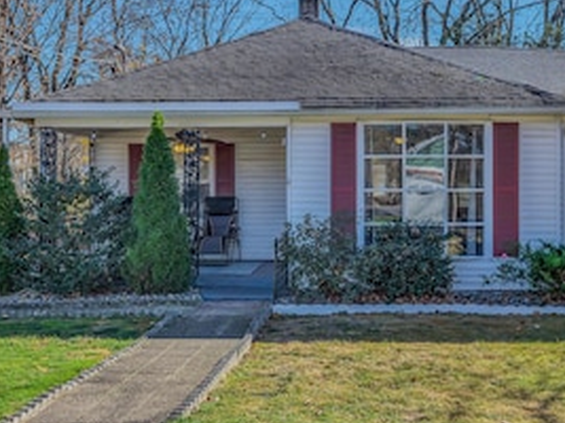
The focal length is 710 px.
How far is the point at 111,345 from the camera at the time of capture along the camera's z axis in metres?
7.44

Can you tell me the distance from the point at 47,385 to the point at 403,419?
2877 mm

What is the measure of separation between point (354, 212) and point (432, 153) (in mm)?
1474

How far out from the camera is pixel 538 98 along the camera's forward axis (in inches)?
390

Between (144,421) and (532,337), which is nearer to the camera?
(144,421)

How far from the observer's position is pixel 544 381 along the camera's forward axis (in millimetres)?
6027

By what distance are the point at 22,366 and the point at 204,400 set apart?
6.72ft

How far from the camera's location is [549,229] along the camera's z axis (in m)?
10.4

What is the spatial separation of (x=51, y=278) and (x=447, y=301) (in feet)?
18.2

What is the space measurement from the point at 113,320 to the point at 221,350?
2.23 meters

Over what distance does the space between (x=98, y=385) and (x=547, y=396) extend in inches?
143

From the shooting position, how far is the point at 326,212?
1047 centimetres

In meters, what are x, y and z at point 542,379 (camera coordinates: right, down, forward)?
(2.27, 1.46, 6.09)

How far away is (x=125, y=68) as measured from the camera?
2158 centimetres

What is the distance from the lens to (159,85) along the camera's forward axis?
36.3ft

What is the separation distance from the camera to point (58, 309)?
9537 mm

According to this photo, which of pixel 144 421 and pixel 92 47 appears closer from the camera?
pixel 144 421

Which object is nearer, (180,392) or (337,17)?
(180,392)

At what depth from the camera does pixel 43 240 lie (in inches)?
408

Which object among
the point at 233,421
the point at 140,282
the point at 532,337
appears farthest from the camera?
the point at 140,282

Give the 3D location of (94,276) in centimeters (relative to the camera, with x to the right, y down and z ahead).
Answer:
(-264, 90, 1023)

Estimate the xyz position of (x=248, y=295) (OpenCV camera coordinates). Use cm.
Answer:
(-47, 120, 1037)

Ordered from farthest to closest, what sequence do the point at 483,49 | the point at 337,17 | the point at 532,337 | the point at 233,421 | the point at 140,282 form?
the point at 337,17 → the point at 483,49 → the point at 140,282 → the point at 532,337 → the point at 233,421
